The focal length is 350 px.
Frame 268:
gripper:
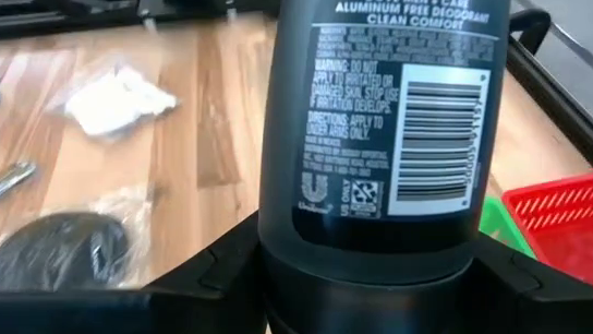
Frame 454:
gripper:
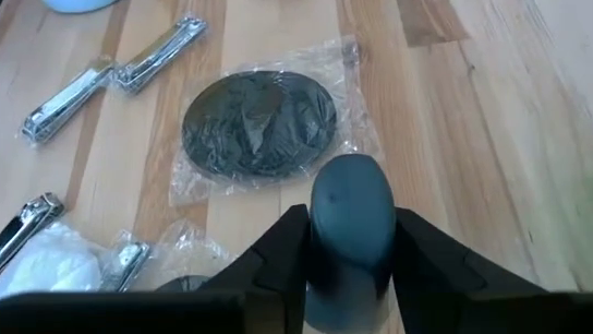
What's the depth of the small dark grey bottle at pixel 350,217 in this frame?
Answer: Roughly 0.079 m
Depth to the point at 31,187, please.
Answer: Roughly 0.246 m
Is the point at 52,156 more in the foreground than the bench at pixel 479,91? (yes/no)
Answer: No
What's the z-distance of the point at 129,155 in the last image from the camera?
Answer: Roughly 0.240 m
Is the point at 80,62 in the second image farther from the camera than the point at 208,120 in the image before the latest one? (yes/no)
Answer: No
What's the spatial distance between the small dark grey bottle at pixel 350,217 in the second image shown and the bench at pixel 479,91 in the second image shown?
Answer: Roughly 0.169 m
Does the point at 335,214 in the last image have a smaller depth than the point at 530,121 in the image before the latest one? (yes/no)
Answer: Yes
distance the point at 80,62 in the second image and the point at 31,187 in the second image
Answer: Roughly 0.108 m
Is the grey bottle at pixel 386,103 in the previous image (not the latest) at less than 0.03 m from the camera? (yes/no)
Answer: No
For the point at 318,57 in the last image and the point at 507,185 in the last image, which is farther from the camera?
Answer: The point at 318,57 in the last image
